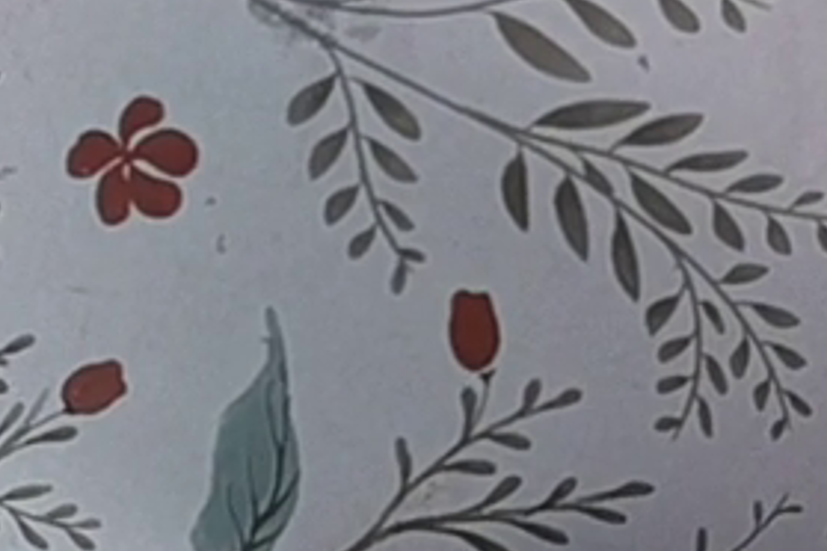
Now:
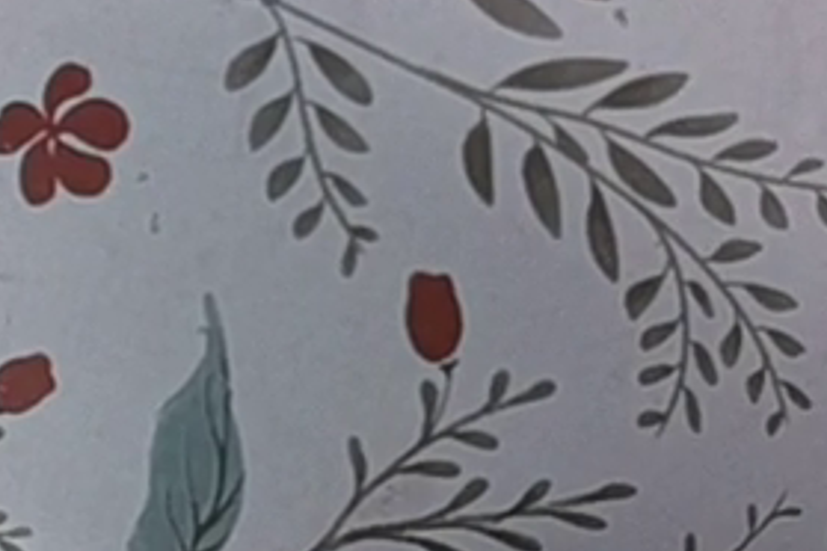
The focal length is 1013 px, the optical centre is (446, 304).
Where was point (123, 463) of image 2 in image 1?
[188, 460]
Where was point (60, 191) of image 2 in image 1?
[134, 212]
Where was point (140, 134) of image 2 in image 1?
[209, 162]
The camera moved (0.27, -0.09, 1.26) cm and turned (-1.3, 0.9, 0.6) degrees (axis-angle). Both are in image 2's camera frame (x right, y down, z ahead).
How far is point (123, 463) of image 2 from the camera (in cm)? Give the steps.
Match in image 1: (188, 460)
Lens distortion: too large to triangulate
Estimated depth ~ 11.0 cm
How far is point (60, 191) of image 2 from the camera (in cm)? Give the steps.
Match in image 1: (134, 212)
Lens distortion: too large to triangulate
Estimated depth ~ 11.0 cm
